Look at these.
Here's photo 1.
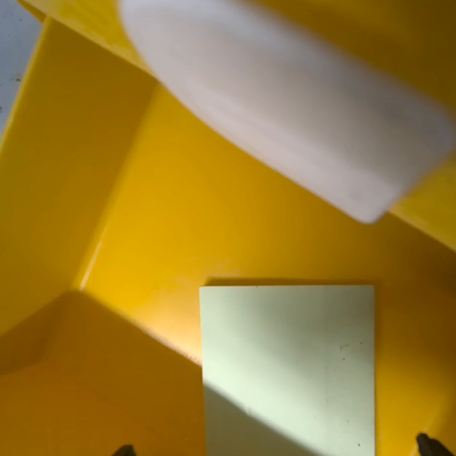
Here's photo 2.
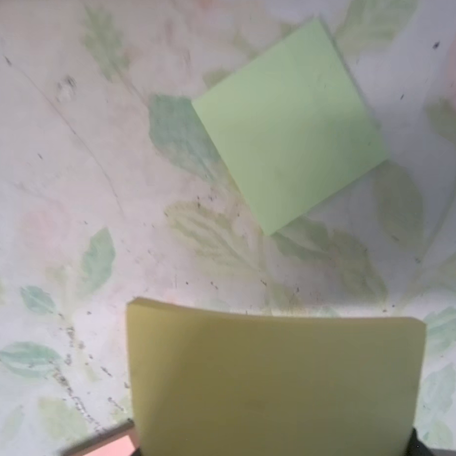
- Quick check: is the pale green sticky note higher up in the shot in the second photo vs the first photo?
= yes
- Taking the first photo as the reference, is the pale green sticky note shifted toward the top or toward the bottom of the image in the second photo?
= toward the top
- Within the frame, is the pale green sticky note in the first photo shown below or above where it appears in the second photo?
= below
